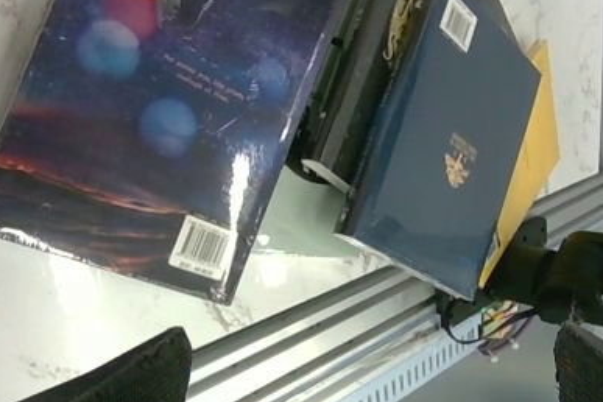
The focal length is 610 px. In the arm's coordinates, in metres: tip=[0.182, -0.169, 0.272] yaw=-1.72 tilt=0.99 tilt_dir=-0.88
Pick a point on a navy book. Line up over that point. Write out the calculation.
Navy book: pixel (136, 162)
Going straight down, the gripper lands at: (44, 229)
Error right in the image ≈ 0.049 m
Error up in the image ≈ 0.033 m
Image right, in the arm's axes = (cos(yaw), sin(yaw)) = (cos(-1.72), sin(-1.72)) = (-0.149, -0.989)
Image up, in the arm's axes = (-sin(yaw), cos(yaw)) = (0.989, -0.149)
Move = error right × image right + error up × image up = 0.049 × (-0.149, -0.989) + 0.033 × (0.989, -0.149) = (0.025, -0.053) m
New position = tip + move = (0.182, -0.169) + (0.025, -0.053) = (0.207, -0.222) m
Length of the move = √(0.025² + (-0.053)²) = 0.059 m
Lined up before the move (within 0.02 m)? 0.059 ≥ 0.02, so no
